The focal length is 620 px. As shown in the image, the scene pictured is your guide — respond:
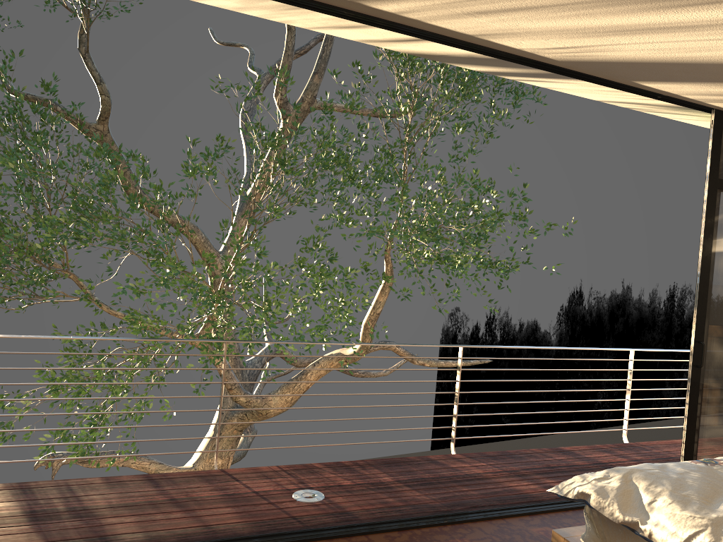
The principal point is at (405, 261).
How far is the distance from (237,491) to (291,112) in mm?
8756

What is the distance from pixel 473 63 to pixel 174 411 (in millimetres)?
2742

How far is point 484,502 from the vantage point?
3576mm

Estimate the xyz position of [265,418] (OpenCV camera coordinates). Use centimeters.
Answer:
(-248, 278, 1104)

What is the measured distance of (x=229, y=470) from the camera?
147 inches

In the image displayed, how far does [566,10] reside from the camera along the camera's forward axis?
2363 mm

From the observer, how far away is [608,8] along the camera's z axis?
88.8 inches

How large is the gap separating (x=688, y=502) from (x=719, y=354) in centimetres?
212

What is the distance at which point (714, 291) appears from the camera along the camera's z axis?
4.04 m

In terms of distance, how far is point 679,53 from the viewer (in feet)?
8.93

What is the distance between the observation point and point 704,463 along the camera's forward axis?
8.87 feet

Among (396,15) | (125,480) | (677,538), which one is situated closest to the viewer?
(677,538)

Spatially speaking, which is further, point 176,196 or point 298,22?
point 176,196

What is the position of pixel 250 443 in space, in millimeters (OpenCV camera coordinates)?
(-3655, 4289, 14708)

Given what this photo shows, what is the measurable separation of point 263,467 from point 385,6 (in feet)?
8.95

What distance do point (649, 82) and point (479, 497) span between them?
8.38ft

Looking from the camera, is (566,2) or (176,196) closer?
(566,2)

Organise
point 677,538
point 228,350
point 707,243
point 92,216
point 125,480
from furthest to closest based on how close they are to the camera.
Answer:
point 92,216 > point 228,350 > point 707,243 > point 125,480 > point 677,538

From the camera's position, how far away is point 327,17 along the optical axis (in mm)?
3170

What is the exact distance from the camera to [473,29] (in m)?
2.90

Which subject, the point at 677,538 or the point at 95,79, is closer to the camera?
the point at 677,538

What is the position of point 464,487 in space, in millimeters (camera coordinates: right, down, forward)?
(361, 1368, 3783)

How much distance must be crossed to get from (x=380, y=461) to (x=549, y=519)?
118cm
